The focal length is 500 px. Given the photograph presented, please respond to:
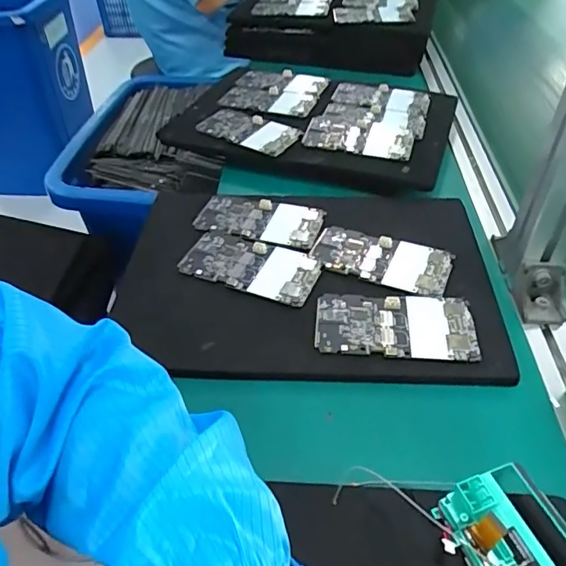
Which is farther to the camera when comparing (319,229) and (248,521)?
(319,229)

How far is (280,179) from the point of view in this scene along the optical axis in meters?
0.61

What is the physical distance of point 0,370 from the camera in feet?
0.84

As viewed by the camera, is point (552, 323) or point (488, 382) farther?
point (552, 323)

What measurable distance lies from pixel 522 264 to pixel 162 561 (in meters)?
0.37

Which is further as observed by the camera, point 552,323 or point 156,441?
point 552,323

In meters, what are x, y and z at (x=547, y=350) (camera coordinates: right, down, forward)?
(0.230, 0.059, 0.434)

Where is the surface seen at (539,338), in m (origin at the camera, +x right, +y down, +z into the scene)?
(0.225, 0.049, 0.439)

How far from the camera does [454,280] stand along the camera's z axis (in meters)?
0.47

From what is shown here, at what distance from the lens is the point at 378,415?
0.39m

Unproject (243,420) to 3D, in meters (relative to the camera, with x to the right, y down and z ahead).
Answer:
(-0.031, 0.108, 0.392)

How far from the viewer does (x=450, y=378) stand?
0.39 m

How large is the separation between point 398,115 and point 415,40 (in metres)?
0.26

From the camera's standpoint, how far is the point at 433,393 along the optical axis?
15.38 inches

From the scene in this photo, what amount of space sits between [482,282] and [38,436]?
386 millimetres

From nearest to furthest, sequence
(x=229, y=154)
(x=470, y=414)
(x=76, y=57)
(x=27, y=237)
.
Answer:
(x=470, y=414) < (x=229, y=154) < (x=27, y=237) < (x=76, y=57)

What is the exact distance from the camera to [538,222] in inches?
16.34

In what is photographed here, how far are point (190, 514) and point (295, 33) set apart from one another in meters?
0.79

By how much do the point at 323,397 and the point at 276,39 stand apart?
669 millimetres

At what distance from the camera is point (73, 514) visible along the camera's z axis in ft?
0.89

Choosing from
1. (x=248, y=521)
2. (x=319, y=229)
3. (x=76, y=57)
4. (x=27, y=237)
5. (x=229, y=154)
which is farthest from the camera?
(x=76, y=57)

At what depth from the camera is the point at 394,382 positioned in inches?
15.70

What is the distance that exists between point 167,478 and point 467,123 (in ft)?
2.21
